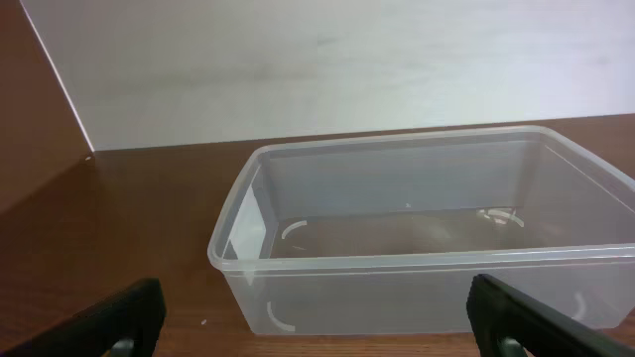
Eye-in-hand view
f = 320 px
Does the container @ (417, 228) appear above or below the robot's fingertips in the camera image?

The container @ (417, 228) appears above the robot's fingertips in the camera image.

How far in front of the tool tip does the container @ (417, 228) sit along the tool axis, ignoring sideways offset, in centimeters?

Estimated 24.0 cm.

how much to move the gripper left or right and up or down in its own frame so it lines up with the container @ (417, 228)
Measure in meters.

Go 0.114 m to the right and 0.144 m down.

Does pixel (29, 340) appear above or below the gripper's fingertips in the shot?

Pixel (29, 340) appears below the gripper's fingertips in the shot.

